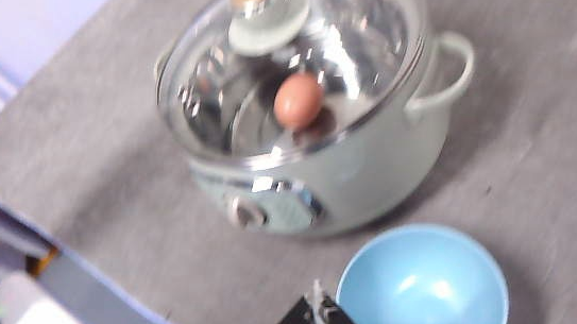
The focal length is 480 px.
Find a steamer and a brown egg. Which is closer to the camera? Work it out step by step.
Steamer: at (329, 173), depth: about 35.6 cm
Brown egg: at (299, 99), depth: about 43.8 cm
Depths: 35.6 < 43.8
Closer to the camera: steamer
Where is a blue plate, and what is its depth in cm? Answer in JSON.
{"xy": [424, 303], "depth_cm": 38.5}
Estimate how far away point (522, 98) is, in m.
0.459
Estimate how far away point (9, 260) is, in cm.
158.2
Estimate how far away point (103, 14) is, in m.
0.830
